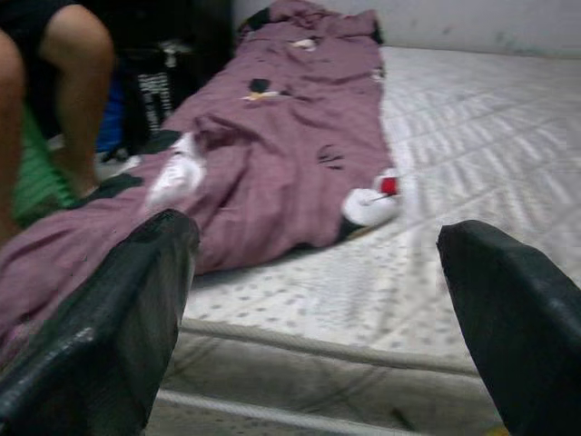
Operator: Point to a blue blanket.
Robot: There isn't a blue blanket in this view.
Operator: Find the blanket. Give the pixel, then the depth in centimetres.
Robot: (273,154), 42.9 cm
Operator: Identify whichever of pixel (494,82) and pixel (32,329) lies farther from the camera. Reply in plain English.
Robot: Probably pixel (494,82).
